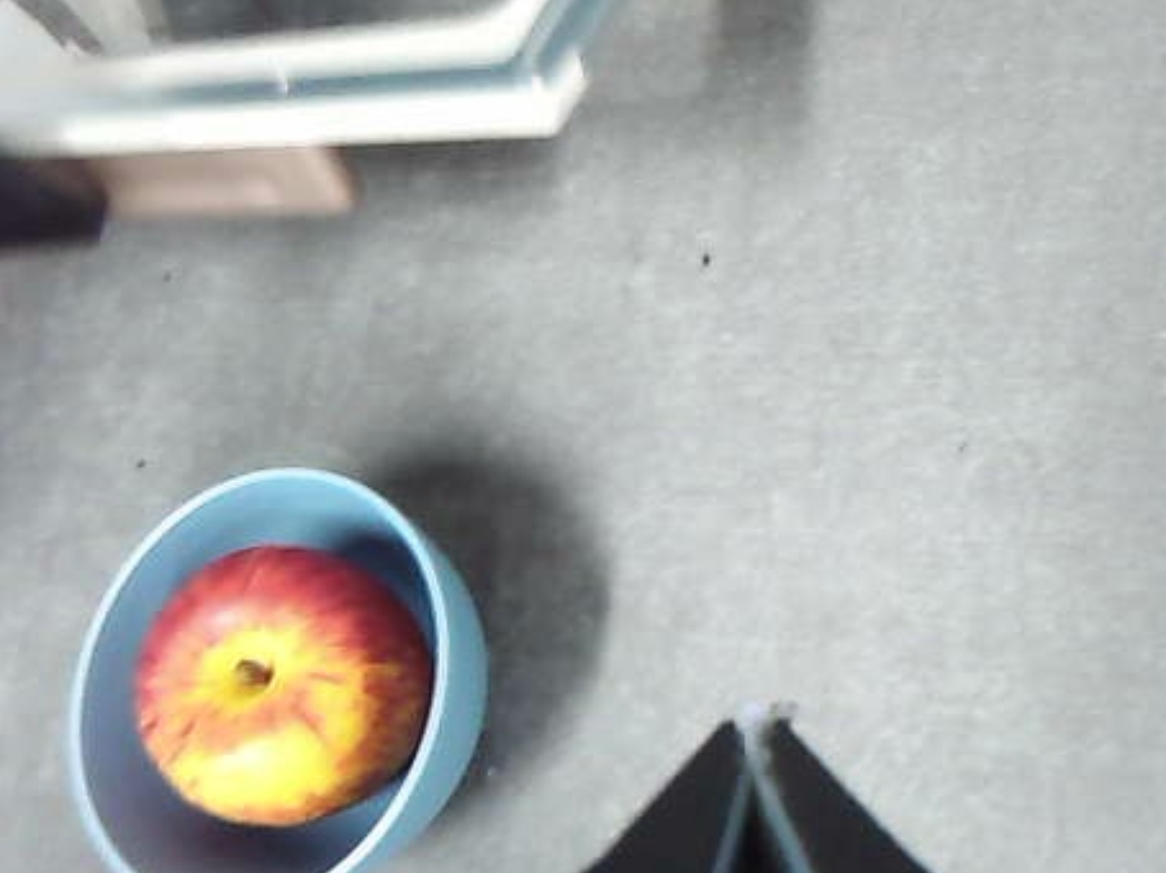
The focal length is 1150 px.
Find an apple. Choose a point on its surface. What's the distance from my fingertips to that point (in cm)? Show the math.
Where the fingertips would meet: at (756, 748), depth ≈ 13.4 cm
Apple: at (283, 668), depth ≈ 30.6 cm
Ahead = object depth - fingertip depth = 30.6 - 13.4 = 17.2 cm
Right of the fingertips ≈ -12.5 cm
Down from the fingertips ≈ 1.2 cm
Distance = √(ahead² + right² + down²) = √(17.2² + (-12.5)² + 1.2²) = 21.3 cm
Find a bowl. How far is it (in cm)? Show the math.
Location: (204, 869)
Edges: (83, 815), (451, 570)
Size in the image = √((451 - 83)² + (815 - 570)²) = 442 px
Actual size ≈ 12.3 cm
Depth = focal length · actual size / size in the image = 1150 · 12.3 / 442 = 32.0 cm
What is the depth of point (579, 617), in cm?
35.1
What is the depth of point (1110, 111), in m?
0.335
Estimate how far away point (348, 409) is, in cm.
39.5
